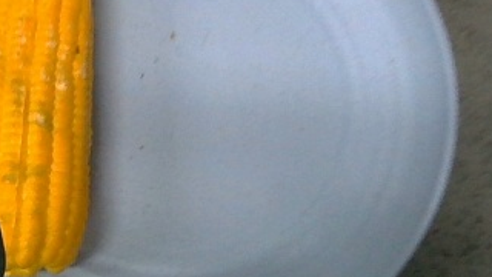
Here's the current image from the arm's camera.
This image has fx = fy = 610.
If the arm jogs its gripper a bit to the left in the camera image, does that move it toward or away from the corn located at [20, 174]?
toward

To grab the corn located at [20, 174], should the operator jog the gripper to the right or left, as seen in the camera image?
left

